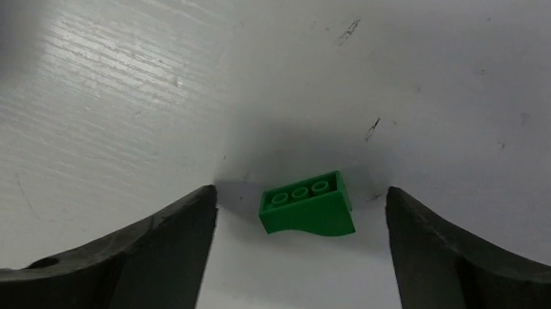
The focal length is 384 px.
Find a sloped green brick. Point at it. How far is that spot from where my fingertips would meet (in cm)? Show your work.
Where the fingertips would meet: at (299, 195), depth: about 14.9 cm
Sloped green brick: at (306, 211), depth: about 13.9 cm
Ahead = object depth - fingertip depth = 13.9 - 14.9 = -1.0 cm
Right of the fingertips: about 0.3 cm
Down from the fingertips: about 0.5 cm
Straight-line distance = sqrt(ahead^2 + right^2 + down^2) = sqrt((-1.0)^2 + 0.3^2 + 0.5^2) = 1.2 cm
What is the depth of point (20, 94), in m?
0.137
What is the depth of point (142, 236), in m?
0.093
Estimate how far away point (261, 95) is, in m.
0.137
